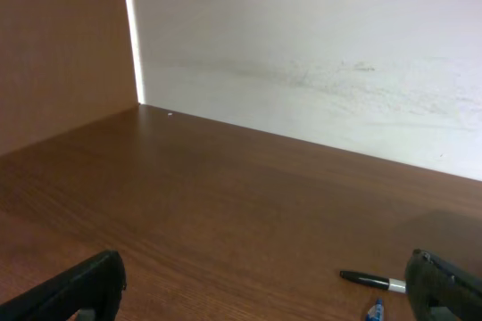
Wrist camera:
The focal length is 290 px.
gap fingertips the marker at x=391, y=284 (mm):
267
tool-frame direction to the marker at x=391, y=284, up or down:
down
